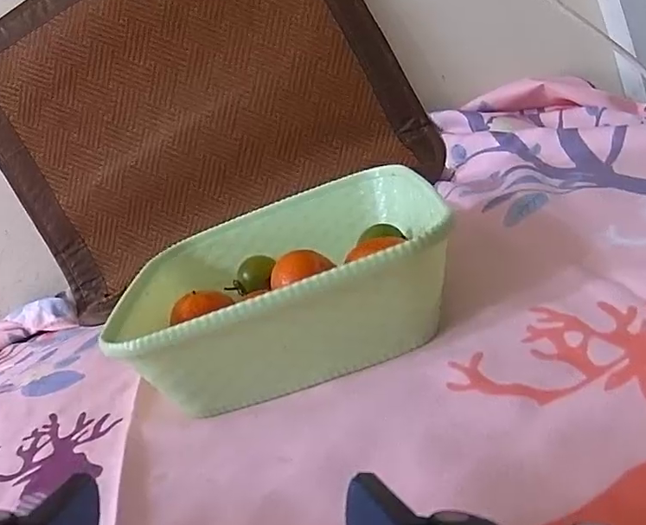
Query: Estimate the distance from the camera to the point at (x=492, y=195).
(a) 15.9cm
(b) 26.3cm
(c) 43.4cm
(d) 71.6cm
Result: (c)
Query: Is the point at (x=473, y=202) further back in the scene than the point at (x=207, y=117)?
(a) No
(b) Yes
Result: (a)
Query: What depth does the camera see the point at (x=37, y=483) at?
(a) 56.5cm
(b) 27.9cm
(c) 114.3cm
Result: (b)
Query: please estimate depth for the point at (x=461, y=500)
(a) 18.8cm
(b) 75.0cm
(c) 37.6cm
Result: (a)
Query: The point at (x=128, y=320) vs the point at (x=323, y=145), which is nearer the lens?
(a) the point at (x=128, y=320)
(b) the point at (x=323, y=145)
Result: (a)
